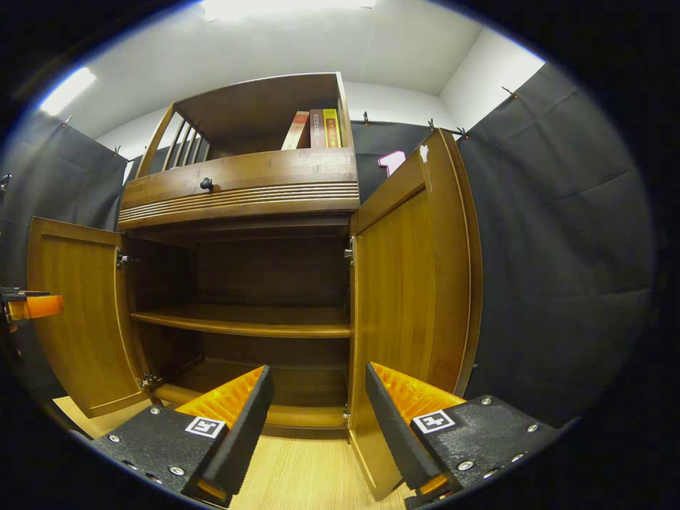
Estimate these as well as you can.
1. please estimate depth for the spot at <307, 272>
Measured from the camera, the spot at <307, 272> is 0.733m away.
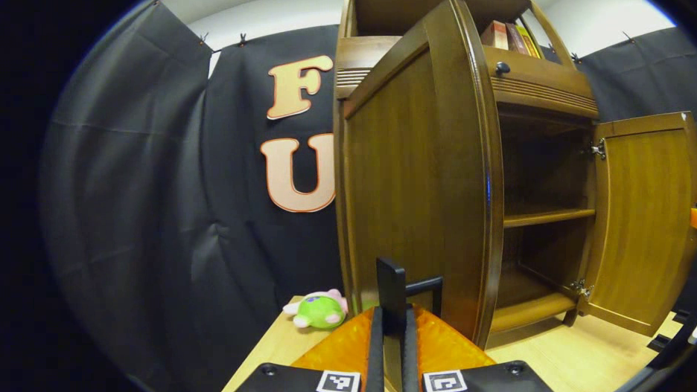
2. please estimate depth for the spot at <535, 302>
Measured from the camera, the spot at <535, 302> is 0.436m away.
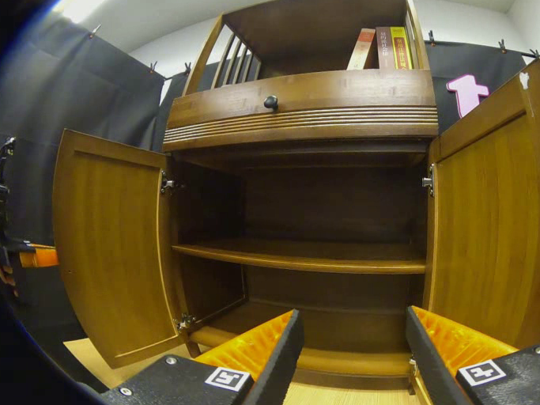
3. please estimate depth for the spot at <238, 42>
Measured from the camera, the spot at <238, 42> is 0.787m away.
